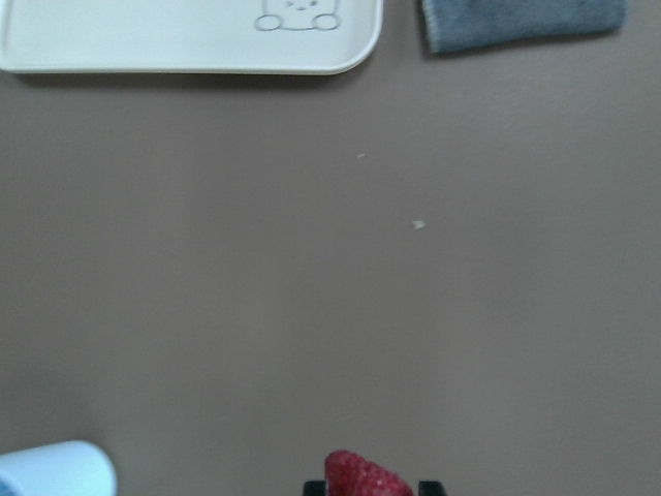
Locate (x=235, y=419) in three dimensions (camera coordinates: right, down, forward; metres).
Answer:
(-0.062, 0.112, 0.309)

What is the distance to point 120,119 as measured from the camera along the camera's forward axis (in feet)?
1.140

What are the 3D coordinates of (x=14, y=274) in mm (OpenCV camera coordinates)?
(-231, 20, 347)

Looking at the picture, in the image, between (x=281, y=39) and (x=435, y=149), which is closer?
(x=435, y=149)

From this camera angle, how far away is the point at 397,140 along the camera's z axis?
312 millimetres

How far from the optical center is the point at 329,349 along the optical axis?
0.304 meters

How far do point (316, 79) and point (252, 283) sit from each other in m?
0.146

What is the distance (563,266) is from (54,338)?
34.3 centimetres

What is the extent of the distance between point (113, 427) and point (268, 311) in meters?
0.132

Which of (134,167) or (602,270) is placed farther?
(134,167)

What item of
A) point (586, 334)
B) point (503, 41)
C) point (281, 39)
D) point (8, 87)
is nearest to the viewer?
point (586, 334)

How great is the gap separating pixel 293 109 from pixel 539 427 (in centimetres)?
25.3

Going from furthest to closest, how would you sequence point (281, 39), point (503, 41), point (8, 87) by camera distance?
point (8, 87) → point (281, 39) → point (503, 41)

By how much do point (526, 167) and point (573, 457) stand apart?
0.173 meters

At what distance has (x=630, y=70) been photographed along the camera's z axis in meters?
0.293

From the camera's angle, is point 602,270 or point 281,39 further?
point 281,39

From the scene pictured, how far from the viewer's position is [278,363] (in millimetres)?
309

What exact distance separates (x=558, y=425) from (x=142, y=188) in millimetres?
309

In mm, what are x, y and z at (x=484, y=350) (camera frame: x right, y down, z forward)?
(93, 63, 289)

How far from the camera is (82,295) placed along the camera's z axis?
337 mm

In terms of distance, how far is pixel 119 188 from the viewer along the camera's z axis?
0.341 meters

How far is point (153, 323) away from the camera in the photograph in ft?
1.068

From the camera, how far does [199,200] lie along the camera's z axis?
33.0cm
